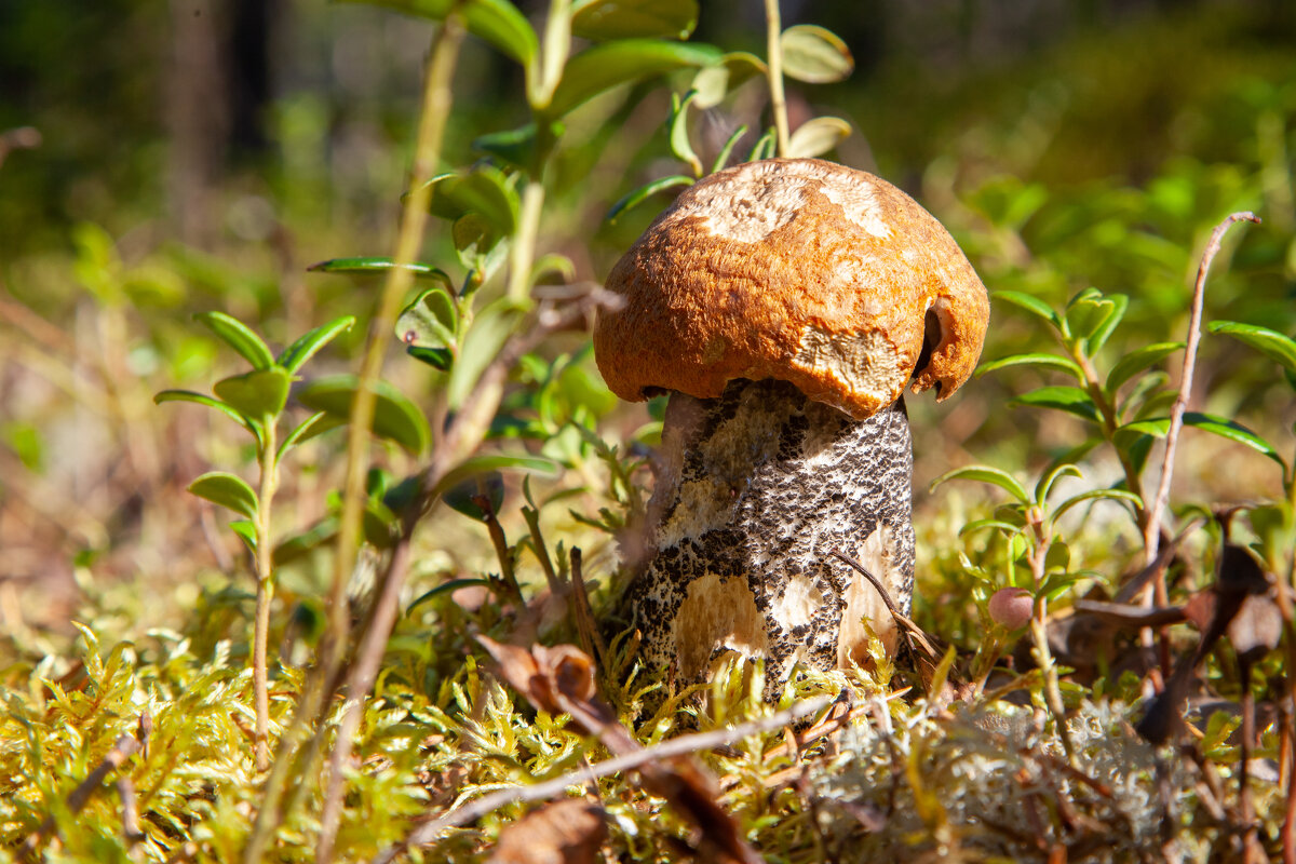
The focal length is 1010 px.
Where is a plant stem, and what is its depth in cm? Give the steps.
Location: (1185, 387)
Opposite edges: (1159, 593), (1229, 215)
Size in pixels = sqrt((1229 - 1159)^2 + (593 - 215)^2) = 384 px
Real size: about 6.4 cm
Depth = focal length * real size / size in pixels = 1010 * 6.4 / 384 = 16.8 cm
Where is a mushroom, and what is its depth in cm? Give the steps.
Location: (784, 408)
Opposite edges: (769, 696), (815, 160)
Size in pixels = sqrt((815 - 769)^2 + (696 - 160)^2) = 538 px
Real size: about 9.4 cm
Depth = focal length * real size / size in pixels = 1010 * 9.4 / 538 = 17.6 cm
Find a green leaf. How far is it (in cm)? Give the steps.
Location: (622, 67)
Opposite edges: (553, 91), (715, 48)
Size in pixels = sqrt((715 - 553)^2 + (91 - 48)^2) = 168 px
Real size: about 2.4 cm
Depth = focal length * real size / size in pixels = 1010 * 2.4 / 168 = 14.4 cm
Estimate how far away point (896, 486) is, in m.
0.188
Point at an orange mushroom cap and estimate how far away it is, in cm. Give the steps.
Location: (792, 292)
Opposite edges: (609, 287), (983, 287)
Size in pixels = 983 - 609 = 374 px
Real size: about 6.1 cm
Depth = focal length * real size / size in pixels = 1010 * 6.1 / 374 = 16.5 cm
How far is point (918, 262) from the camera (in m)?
0.164
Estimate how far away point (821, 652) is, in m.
0.185
